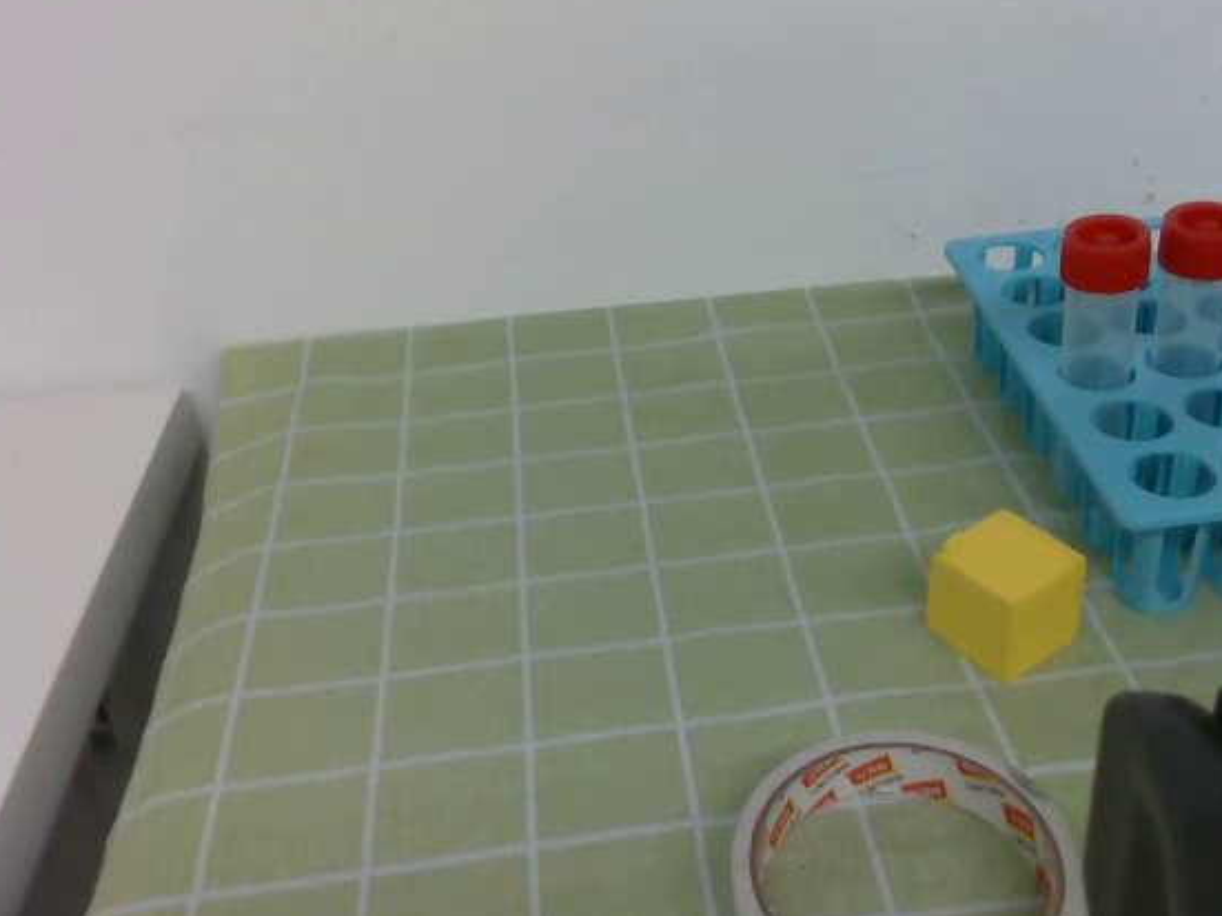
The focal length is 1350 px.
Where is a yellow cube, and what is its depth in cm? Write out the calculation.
Pixel: (1003, 593)
Edges: (944, 548), (1072, 640)
Apparent size = √((1072 − 944)² + (640 − 548)²) = 158 px
True size ≈ 5.5 cm
Distance = focal length × true size ÷ apparent size = 1350 × 5.5 ÷ 158 = 47.0 cm
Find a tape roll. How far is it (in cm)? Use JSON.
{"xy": [874, 764], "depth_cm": 40.4}
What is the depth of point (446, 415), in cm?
61.1
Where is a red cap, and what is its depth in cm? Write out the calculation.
Pixel: (1205, 238)
Edges: (1205, 202), (1205, 280)
Apparent size = 280 − 202 = 78 px
True size ≈ 2.9 cm
Distance = focal length × true size ÷ apparent size = 1350 × 2.9 ÷ 78 = 50.2 cm
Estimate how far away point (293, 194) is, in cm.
63.6
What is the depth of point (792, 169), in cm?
65.1
